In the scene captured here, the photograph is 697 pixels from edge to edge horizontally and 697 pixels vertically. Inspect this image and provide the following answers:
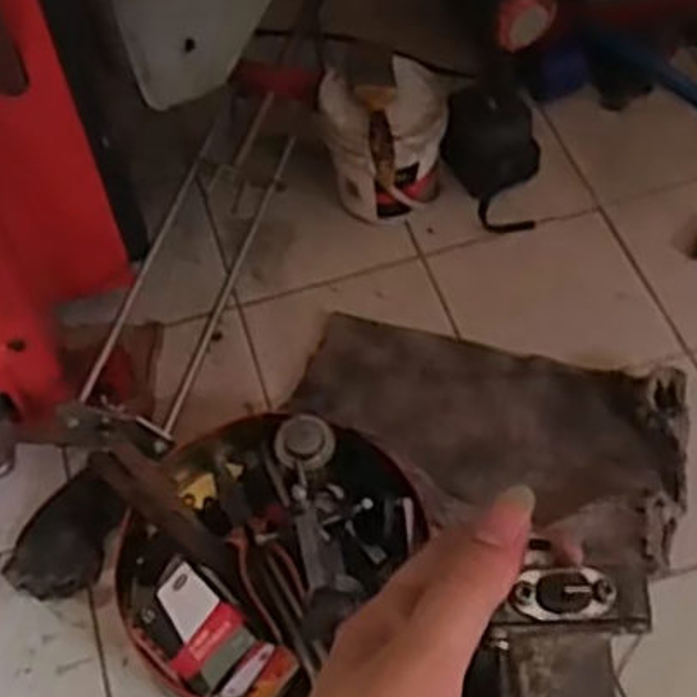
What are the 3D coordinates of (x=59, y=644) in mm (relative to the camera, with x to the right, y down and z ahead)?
(-247, 252, 879)

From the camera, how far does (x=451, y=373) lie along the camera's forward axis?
1004mm

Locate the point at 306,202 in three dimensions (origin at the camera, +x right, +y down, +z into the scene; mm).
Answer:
(-46, -157, 1133)

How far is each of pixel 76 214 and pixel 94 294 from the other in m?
0.102

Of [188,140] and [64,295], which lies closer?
[64,295]

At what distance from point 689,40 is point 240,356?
62.4 cm

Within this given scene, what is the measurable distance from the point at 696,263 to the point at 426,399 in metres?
0.313

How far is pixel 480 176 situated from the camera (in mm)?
1109

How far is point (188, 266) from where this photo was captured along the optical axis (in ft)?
3.569

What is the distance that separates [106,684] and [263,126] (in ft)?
1.830

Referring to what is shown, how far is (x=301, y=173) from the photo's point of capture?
1.134 metres

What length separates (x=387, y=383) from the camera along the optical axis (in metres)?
1.001

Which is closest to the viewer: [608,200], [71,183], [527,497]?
[527,497]

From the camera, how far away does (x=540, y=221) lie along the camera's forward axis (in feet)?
3.624

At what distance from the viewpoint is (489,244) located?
1.103m

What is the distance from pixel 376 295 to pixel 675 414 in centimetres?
31.7

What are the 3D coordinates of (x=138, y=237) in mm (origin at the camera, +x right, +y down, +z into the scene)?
(-202, -107, 1007)

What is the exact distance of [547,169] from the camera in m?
1.139

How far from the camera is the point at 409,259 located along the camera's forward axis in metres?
1.105

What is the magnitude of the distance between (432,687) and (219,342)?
784mm

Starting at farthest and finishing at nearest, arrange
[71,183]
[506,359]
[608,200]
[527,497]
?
[608,200] → [506,359] → [71,183] → [527,497]

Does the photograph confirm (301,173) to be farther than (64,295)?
Yes
